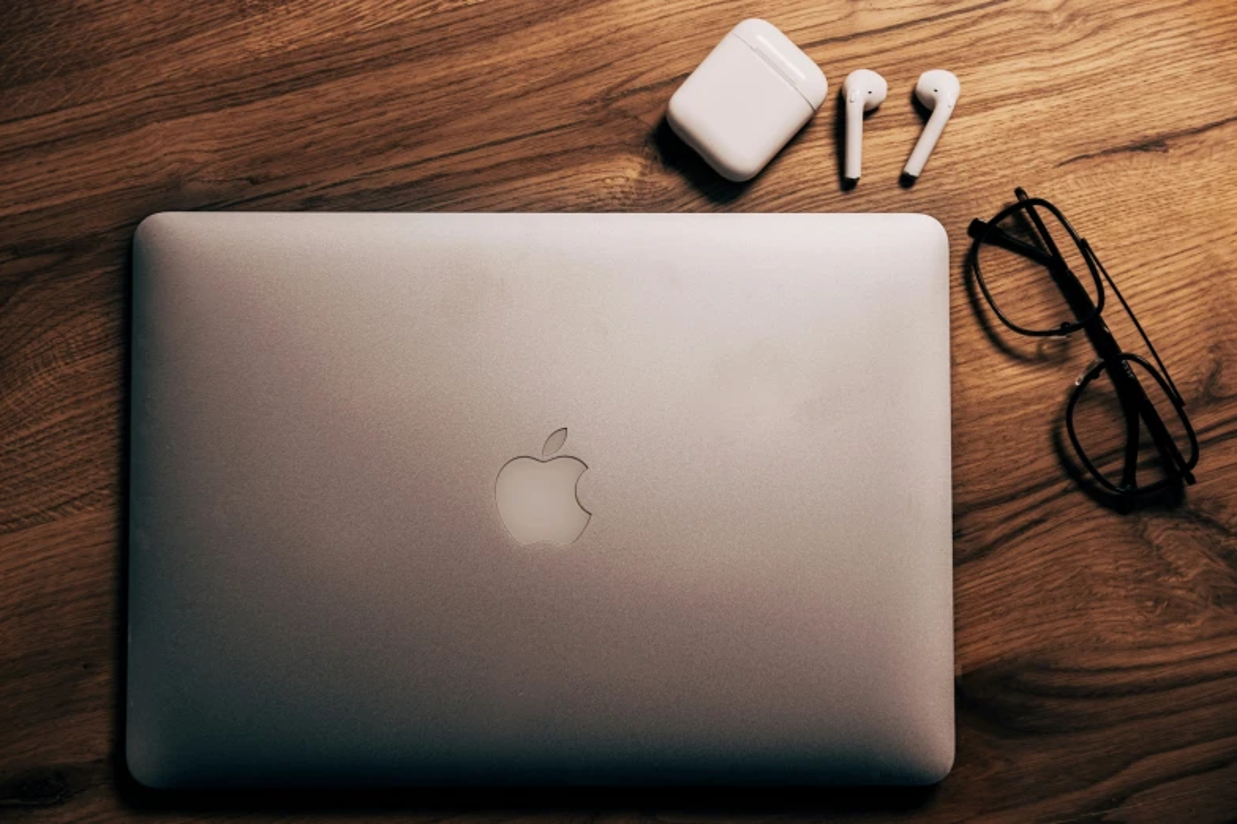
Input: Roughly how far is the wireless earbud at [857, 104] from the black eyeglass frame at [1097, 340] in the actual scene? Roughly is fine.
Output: Roughly 0.13m.
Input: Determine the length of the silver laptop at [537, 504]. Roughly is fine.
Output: Roughly 0.29m.
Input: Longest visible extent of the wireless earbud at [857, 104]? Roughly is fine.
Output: Roughly 0.04m.
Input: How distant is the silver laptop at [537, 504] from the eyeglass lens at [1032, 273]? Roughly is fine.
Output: Roughly 0.21m.
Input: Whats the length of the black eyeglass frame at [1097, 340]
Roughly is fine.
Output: Roughly 0.13m.
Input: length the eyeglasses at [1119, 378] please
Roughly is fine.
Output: Roughly 0.13m.
